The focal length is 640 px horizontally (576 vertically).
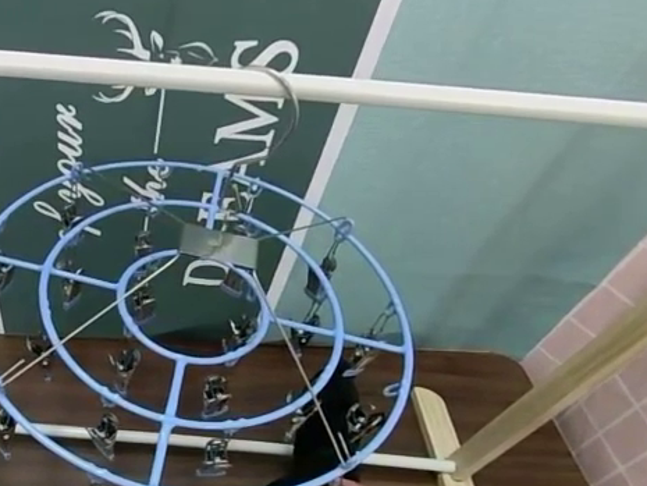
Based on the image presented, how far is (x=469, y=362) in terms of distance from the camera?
87.1cm

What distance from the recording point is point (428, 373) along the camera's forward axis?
2.714ft

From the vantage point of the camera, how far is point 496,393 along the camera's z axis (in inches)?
32.65

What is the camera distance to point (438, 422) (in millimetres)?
769

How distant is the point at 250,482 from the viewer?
2.092 feet
